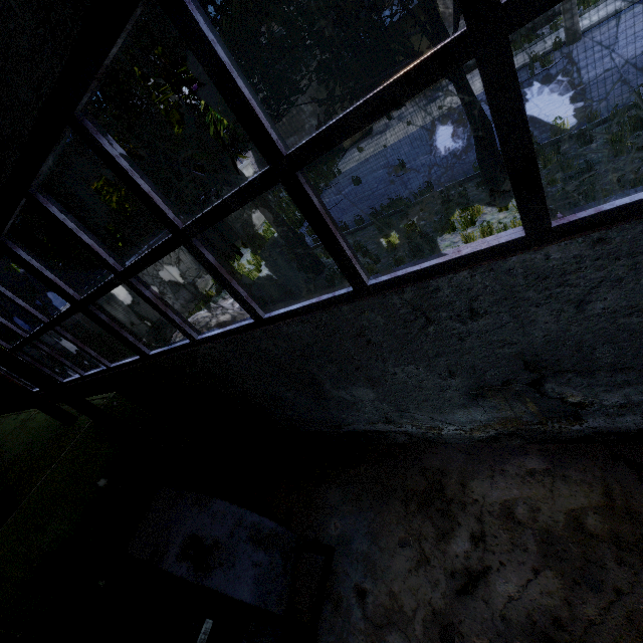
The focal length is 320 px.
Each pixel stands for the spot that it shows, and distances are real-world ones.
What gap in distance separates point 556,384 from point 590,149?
23.6ft

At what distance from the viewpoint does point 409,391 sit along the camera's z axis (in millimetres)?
3635

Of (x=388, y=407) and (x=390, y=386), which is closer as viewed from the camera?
(x=390, y=386)

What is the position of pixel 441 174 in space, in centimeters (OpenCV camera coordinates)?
(401, -492, 1074)

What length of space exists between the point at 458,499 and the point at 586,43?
16570mm

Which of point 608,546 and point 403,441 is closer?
point 608,546

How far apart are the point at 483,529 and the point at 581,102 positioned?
11.2m

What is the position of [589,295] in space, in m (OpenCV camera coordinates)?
(1.85, -0.18, 2.22)

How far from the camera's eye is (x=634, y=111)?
23.6 feet

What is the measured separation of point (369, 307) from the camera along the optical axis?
2.89 m

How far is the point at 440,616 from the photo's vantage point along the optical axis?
3102 millimetres

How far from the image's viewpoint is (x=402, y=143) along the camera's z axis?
16.2 meters

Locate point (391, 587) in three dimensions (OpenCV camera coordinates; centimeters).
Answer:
(76, 288, 348)

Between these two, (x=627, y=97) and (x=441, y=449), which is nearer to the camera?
(x=441, y=449)

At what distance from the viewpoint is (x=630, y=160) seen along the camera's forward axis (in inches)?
243

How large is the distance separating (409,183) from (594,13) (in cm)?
1155

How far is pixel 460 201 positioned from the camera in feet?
27.6

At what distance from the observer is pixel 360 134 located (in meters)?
21.7

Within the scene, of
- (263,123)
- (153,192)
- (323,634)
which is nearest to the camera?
(263,123)

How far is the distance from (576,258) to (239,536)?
358 cm

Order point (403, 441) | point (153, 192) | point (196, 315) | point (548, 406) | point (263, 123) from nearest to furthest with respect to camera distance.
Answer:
point (263, 123) → point (153, 192) → point (548, 406) → point (403, 441) → point (196, 315)

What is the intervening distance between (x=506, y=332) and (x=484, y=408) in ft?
3.94

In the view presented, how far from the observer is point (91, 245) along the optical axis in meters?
3.49
